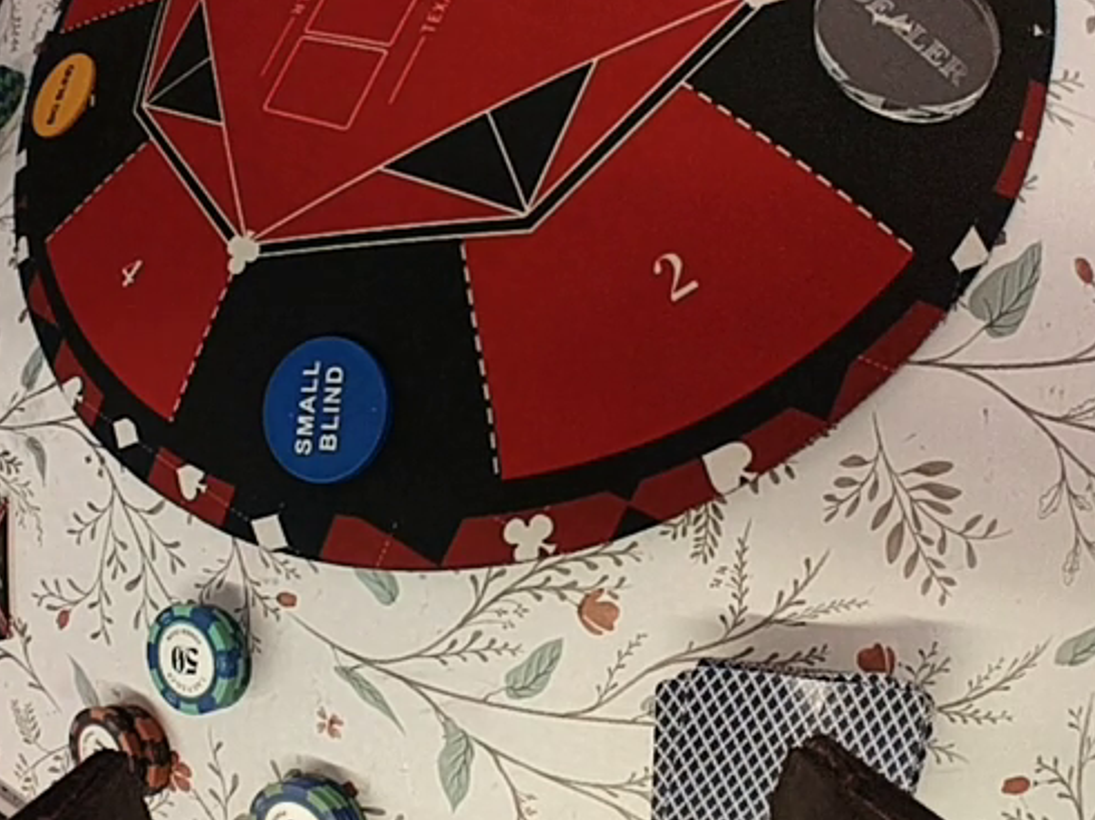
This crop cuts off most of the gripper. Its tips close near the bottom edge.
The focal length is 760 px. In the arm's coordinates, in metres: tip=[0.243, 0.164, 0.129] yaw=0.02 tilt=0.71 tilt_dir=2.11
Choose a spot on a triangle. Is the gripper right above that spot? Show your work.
Triangle: at (529, 121)
Spot straight below the gripper: (631, 654)
Gap right in the picture ≈ -0.022 m
Gap up in the picture ≈ 0.166 m
Picture right, in the arm's axes = (cos(yaw), sin(yaw)) = (cos(0.02), sin(0.02)) = (1.000, 0.020)
Picture up, in the arm's axes = (-sin(yaw), cos(yaw)) = (-0.020, 1.000)
Move = gap right * picture right + gap up * picture up = -0.022 * (1.000, 0.020) + 0.166 * (-0.020, 1.000) = (-0.025, 0.166) m
Goal = tip + move = (0.243, 0.164) + (-0.025, 0.166) = (0.218, 0.330) m
Length of the move = sqrt((-0.025)^2 + 0.166^2) = 0.168 m
Lined up (within 0.02 m)? 0.168 >= 0.02, so no
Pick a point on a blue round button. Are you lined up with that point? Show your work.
Blue round button: at (326, 395)
Spot straight below the gripper: (631, 654)
Gap right in the picture ≈ -0.094 m
Gap up in the picture ≈ 0.082 m
Picture right, in the arm's axes = (cos(yaw), sin(yaw)) = (cos(0.02), sin(0.02)) = (1.000, 0.020)
Picture up, in the arm's axes = (-sin(yaw), cos(yaw)) = (-0.020, 1.000)
Move = gap right * picture right + gap up * picture up = -0.094 * (1.000, 0.020) + 0.082 * (-0.020, 1.000) = (-0.096, 0.080) m
Goal = tip + move = (0.243, 0.164) + (-0.096, 0.080) = (0.147, 0.244) m
Length of the move = sqrt((-0.096)^2 + 0.080^2) = 0.125 m
Lined up (within 0.02 m)? 0.125 >= 0.02, so no
